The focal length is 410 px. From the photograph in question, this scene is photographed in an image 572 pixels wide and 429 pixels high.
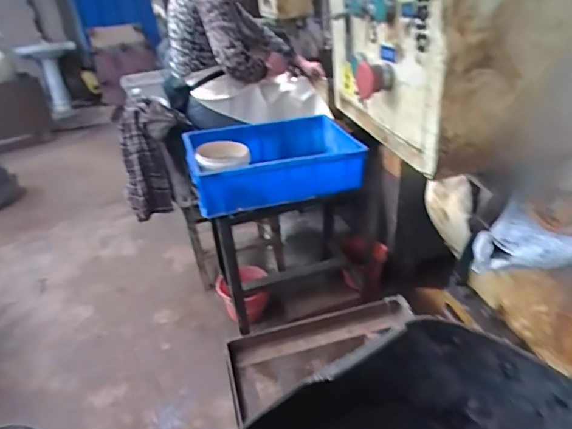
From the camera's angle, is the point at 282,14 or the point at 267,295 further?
the point at 282,14

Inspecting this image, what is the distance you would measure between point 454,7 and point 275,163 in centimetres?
88.8

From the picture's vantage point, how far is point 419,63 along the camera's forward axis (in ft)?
1.245

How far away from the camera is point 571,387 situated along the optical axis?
19.46 inches

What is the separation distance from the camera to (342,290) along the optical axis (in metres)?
1.717

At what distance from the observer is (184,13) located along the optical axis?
1401mm

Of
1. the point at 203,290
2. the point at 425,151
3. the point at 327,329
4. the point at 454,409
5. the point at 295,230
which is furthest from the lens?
the point at 295,230

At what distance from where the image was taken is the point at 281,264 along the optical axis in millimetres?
2096

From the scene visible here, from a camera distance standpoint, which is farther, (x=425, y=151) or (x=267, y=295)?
(x=267, y=295)

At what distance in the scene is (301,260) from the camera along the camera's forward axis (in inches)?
84.55

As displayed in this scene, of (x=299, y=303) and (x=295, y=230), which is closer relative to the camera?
(x=299, y=303)

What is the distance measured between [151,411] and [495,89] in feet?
4.881

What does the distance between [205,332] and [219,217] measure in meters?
0.691

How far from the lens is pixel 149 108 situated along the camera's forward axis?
1440 millimetres

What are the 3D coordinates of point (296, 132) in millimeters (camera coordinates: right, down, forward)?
(40, -306, 1508)

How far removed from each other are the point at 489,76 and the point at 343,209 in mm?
1761

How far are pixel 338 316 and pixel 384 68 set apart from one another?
1.758 feet

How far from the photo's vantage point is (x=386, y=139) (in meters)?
0.488

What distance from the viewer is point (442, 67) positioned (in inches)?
13.82

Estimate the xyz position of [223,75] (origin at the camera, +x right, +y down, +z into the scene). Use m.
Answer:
(-0.227, -0.509, 1.486)

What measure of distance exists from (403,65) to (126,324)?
5.674 ft

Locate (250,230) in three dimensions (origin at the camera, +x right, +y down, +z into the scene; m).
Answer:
(-0.204, 0.093, 2.349)

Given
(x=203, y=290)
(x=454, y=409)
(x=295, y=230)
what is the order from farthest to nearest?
(x=295, y=230)
(x=203, y=290)
(x=454, y=409)
